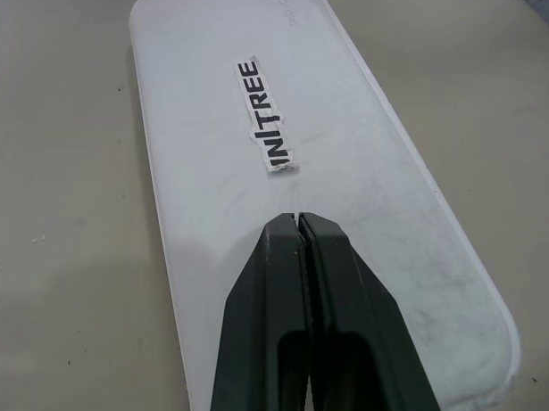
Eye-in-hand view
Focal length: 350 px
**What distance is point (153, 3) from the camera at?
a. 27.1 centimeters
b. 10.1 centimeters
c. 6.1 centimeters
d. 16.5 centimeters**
d. 16.5 centimeters

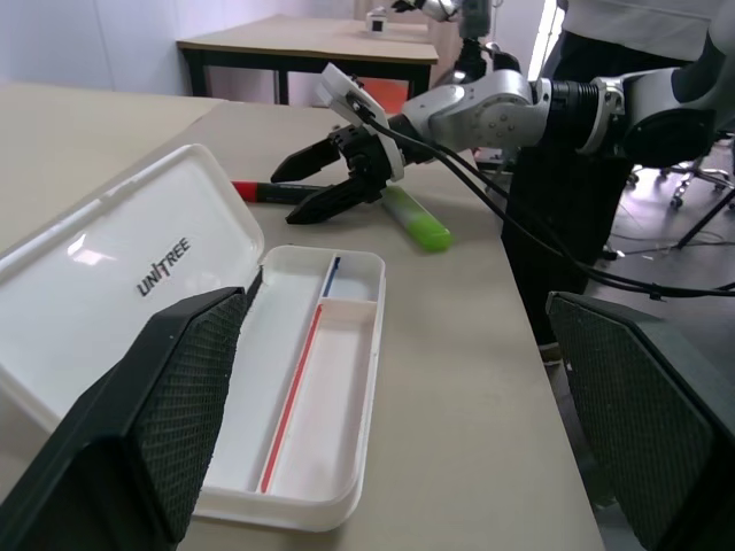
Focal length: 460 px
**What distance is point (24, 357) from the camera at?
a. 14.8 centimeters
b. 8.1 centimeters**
a. 14.8 centimeters

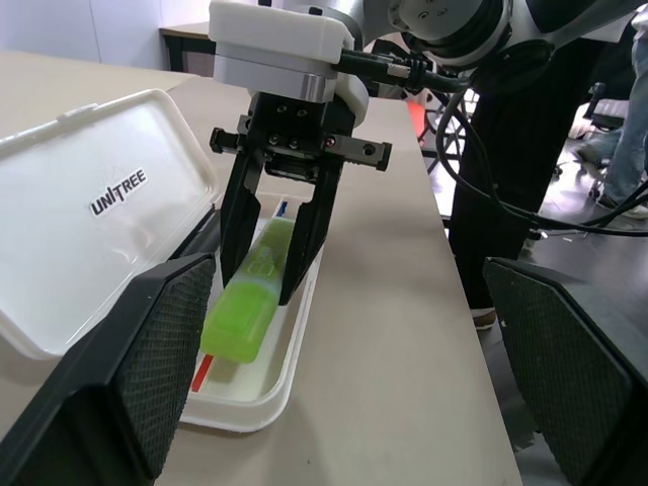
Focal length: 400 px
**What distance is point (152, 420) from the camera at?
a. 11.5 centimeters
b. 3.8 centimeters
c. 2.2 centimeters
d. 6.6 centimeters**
d. 6.6 centimeters

